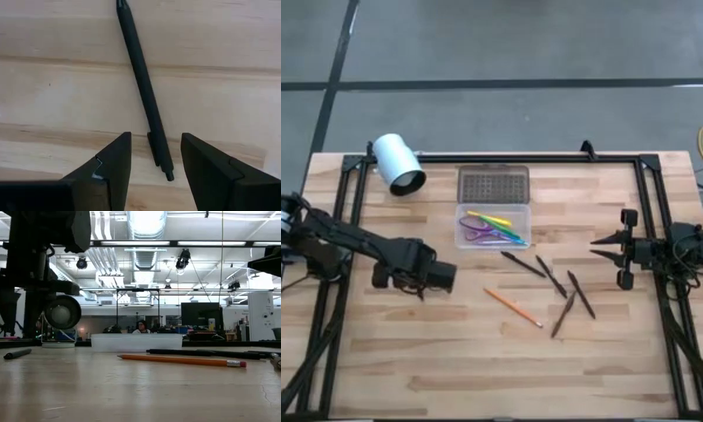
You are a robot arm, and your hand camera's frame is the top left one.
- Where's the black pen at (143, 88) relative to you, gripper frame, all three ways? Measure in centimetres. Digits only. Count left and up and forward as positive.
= +0.7, +1.9, +4.9
